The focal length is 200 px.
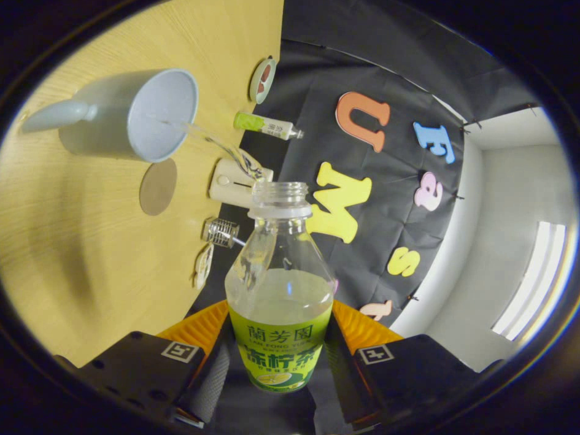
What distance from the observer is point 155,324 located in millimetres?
352

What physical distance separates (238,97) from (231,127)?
0.118m

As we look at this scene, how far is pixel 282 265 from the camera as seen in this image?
0.094 metres

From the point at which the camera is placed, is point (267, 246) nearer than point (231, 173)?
Yes

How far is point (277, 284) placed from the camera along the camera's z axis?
90 mm

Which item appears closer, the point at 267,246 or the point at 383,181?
the point at 267,246

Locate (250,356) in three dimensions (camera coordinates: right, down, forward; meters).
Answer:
(-0.024, 0.101, 0.093)

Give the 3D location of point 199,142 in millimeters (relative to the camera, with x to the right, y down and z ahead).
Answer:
(-202, -197, 384)

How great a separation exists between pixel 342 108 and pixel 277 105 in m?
0.298

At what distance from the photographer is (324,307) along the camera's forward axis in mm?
92

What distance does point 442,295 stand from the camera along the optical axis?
116.4 centimetres

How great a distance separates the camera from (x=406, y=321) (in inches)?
47.68

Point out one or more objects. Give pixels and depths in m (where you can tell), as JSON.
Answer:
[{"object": "cup", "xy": [131, 115]}, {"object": "tilted bottle", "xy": [278, 290], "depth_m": 0.088}]

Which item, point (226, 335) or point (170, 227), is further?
point (170, 227)

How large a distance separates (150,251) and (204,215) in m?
0.288

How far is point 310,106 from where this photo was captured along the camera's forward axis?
0.721 metres

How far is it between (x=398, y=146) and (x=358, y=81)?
438 mm

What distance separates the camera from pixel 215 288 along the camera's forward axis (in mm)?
875
